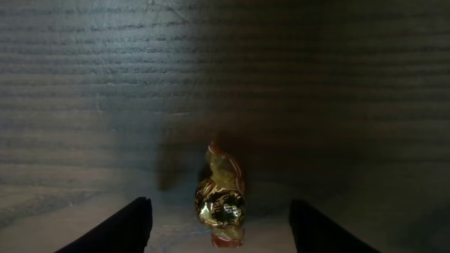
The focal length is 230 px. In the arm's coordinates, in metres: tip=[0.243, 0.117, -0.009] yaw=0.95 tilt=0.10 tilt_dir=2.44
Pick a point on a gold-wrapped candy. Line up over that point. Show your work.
Gold-wrapped candy: at (221, 199)
Spot straight below the gripper: (224, 199)
Error right in the picture ≈ -0.002 m
Error up in the picture ≈ 0.006 m
Picture right, in the arm's axes = (cos(yaw), sin(yaw)) = (cos(0.95), sin(0.95)) = (0.582, 0.813)
Picture up, in the arm's axes = (-sin(yaw), cos(yaw)) = (-0.813, 0.582)
Move = error right × picture right + error up × picture up = -0.002 × (0.582, 0.813) + 0.006 × (-0.813, 0.582) = (-0.006, 0.002) m
Target = tip + move = (0.243, 0.117) + (-0.006, 0.002) = (0.237, 0.119) m
Length of the move = √((-0.006)² + 0.002²) = 0.006 m
Already lined up (within 0.02 m)? 0.006 < 0.02, so yes
